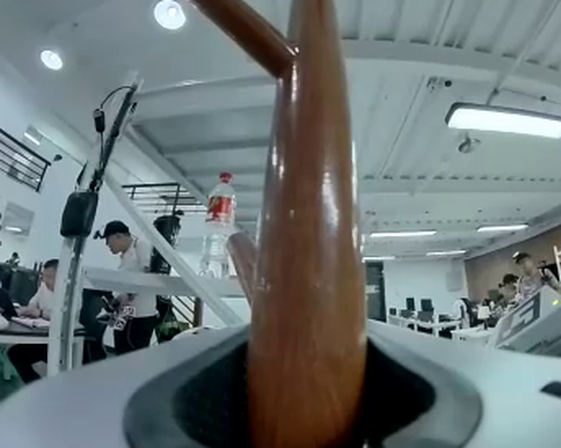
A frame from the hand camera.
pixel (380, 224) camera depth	4.4 metres
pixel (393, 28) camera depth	1.2 metres
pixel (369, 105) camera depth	1.9 metres
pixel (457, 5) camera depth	0.9 metres
